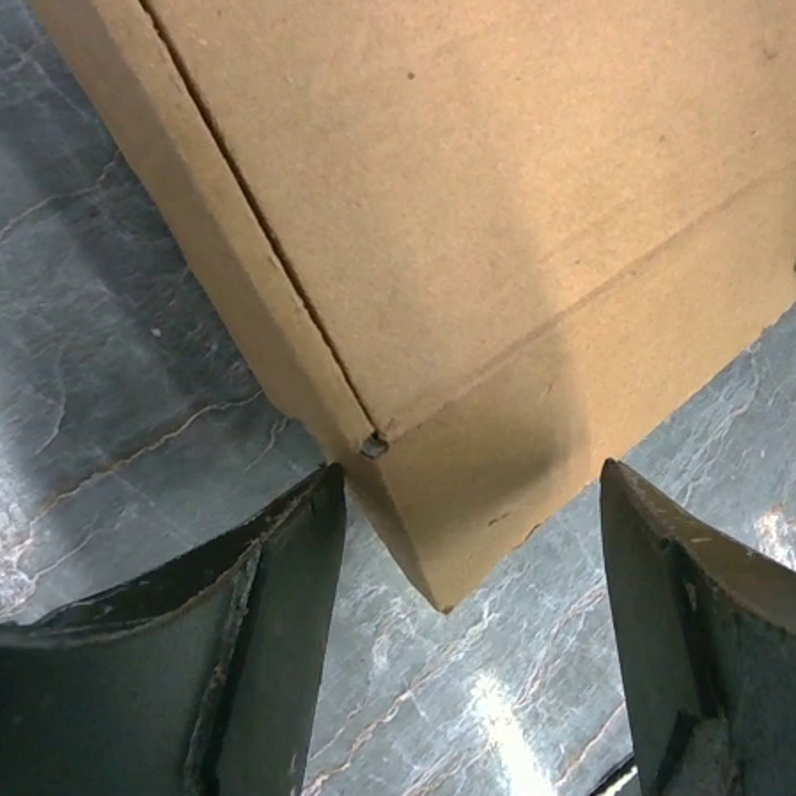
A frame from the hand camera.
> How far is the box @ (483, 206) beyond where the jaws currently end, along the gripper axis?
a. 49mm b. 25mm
b.
